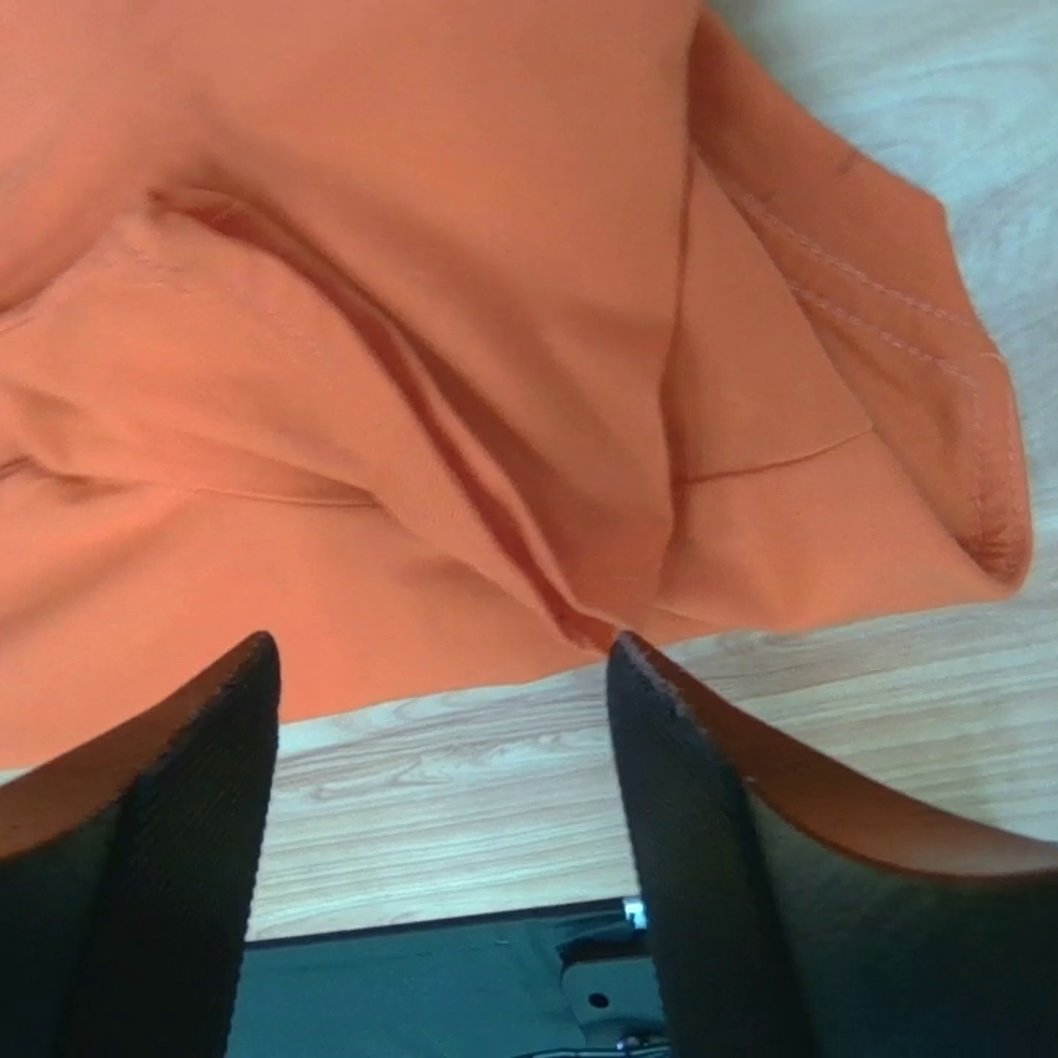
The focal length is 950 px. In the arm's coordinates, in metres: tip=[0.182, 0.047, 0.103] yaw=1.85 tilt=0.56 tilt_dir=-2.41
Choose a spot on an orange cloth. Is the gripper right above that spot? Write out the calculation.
Orange cloth: pixel (185, 329)
Where the gripper would land: (536, 486)
Gap right in the picture ≈ -0.087 m
Gap up in the picture ≈ 0.031 m
Picture right, in the arm's axes = (cos(yaw), sin(yaw)) = (cos(1.85), sin(1.85)) = (-0.276, 0.961)
Picture up, in the arm's axes = (-sin(yaw), cos(yaw)) = (-0.961, -0.276)
Move = gap right * picture right + gap up * picture up = -0.087 * (-0.276, 0.961) + 0.031 * (-0.961, -0.276) = (-0.006, -0.092) m
New position = tip + move = (0.182, 0.047) + (-0.006, -0.092) = (0.176, -0.045) m
Distance to move = sqrt((-0.006)^2 + (-0.092)^2) = 0.092 m
Lined up (within 0.02 m)? 0.092 >= 0.02, so no
